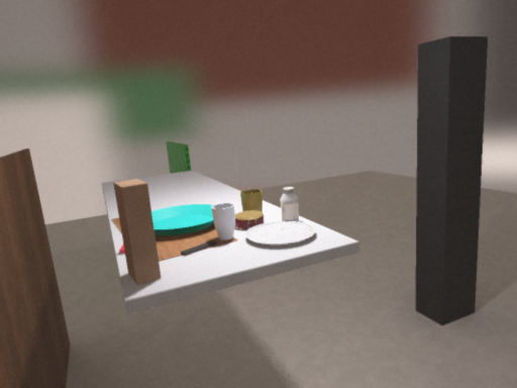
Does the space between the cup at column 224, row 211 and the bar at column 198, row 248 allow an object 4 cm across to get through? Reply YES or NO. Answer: NO
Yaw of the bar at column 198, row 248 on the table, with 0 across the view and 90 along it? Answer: 43 deg
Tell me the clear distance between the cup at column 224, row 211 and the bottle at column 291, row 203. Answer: 15 cm
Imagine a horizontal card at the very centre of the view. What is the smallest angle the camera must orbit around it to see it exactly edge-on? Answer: 12 deg
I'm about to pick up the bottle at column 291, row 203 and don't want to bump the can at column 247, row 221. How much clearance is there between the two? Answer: 5 cm
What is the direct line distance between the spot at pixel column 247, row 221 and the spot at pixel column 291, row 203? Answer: 13 cm
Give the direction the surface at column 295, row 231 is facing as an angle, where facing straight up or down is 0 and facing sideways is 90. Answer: 2 deg
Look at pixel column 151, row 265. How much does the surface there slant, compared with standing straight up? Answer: 0 deg
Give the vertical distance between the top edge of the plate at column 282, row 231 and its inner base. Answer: 1 cm
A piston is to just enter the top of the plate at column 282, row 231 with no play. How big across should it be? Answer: 17 cm
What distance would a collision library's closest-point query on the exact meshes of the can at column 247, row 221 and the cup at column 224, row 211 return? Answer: 4 cm
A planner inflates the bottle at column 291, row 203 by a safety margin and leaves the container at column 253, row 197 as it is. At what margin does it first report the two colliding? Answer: 8 cm
